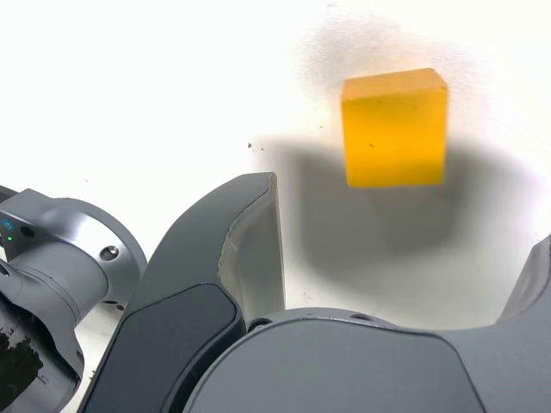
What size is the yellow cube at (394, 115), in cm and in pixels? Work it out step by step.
True size ≈ 5.1 cm
Edges: (392, 73), (398, 184)
Size in the image = √((398 - 392)² + (184 - 73)²) = 111 px
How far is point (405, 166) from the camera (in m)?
0.143
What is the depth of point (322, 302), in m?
0.251
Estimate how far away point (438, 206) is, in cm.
19.0
